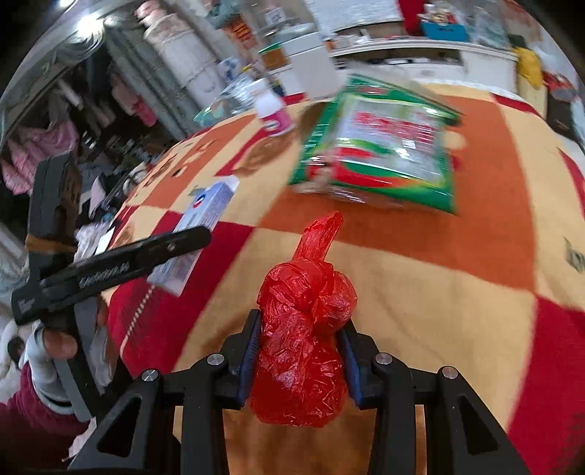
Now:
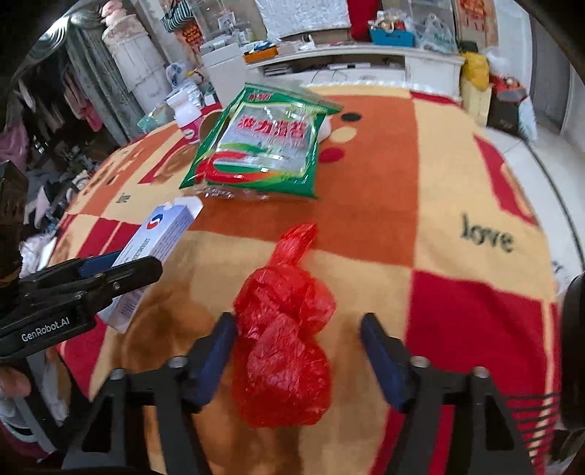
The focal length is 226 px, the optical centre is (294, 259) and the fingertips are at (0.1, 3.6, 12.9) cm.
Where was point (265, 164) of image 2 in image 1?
[396, 168]
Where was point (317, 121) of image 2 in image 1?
[442, 125]
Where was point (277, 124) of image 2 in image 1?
[397, 123]
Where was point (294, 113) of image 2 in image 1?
[414, 113]
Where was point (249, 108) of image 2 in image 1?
[361, 102]
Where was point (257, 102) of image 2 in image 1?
[370, 96]
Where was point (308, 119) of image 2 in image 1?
[429, 121]
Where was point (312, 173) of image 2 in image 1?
[448, 184]
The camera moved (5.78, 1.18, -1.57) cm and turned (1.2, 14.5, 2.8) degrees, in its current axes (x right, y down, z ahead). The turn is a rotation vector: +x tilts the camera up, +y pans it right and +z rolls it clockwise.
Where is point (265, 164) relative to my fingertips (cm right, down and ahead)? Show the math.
Same point in image 1: (396, 168)
Lens distortion: too large to triangulate
Depth ≈ 17.1 cm
Right of the camera ≈ -2.3 cm
Down from the camera ≈ -7.7 cm
Offset = (right, down, depth) - fingertips = (-2.3, -7.7, 17.1) - (0.1, 3.6, 12.9) = (-2.4, -11.3, 4.2) cm
Between the fingers? no
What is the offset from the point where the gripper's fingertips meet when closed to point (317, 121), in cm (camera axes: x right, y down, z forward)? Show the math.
Same point in image 1: (442, 125)
Lens distortion: too large to triangulate
Depth ≈ 17.6 cm
Right of the camera ≈ 2.1 cm
Down from the camera ≈ -12.4 cm
Offset = (right, down, depth) - fingertips = (2.1, -12.4, 17.6) - (0.1, 3.6, 12.9) = (2.0, -16.0, 4.7) cm
Between the fingers? no
